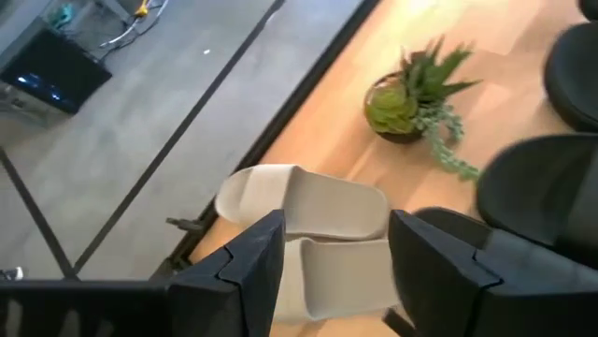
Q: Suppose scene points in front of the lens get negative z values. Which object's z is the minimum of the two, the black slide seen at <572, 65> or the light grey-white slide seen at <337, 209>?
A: The light grey-white slide
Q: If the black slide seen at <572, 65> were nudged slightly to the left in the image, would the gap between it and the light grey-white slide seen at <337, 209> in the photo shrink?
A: Yes
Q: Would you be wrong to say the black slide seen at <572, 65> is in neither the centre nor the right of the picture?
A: Yes
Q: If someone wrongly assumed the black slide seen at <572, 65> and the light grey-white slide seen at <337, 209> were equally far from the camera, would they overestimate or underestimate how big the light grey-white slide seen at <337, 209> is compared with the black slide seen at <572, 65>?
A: Underestimate
